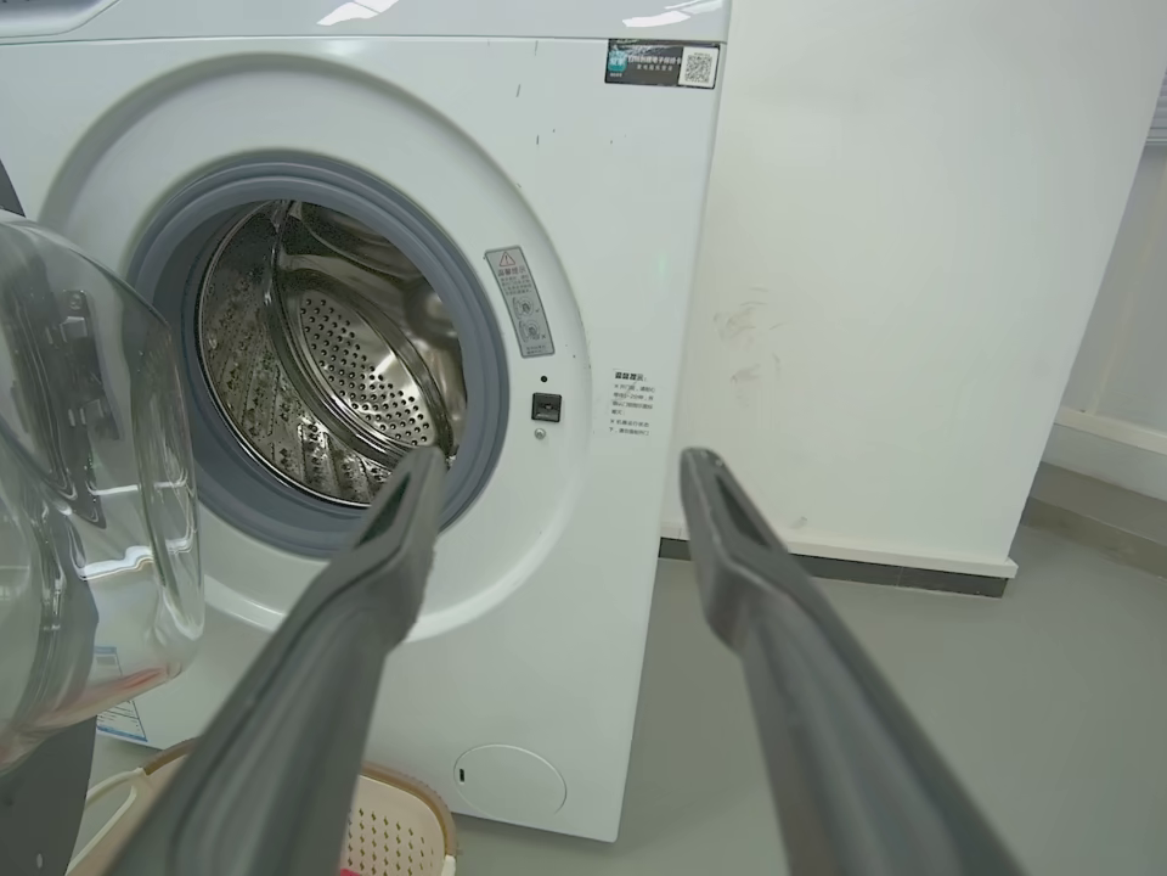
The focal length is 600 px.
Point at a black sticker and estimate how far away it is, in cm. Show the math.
Position in the image: (661, 62)
Endpoints: (605, 60), (718, 66)
Apparent size = √((718 − 605)² + (66 − 60)²) = 113 px
Real size ≈ 6.9 cm
Distance = focal length × real size ÷ apparent size = 600 × 6.9 ÷ 113 = 36.6 cm
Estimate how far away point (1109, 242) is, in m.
0.862
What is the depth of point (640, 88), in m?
0.370
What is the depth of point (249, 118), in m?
0.427
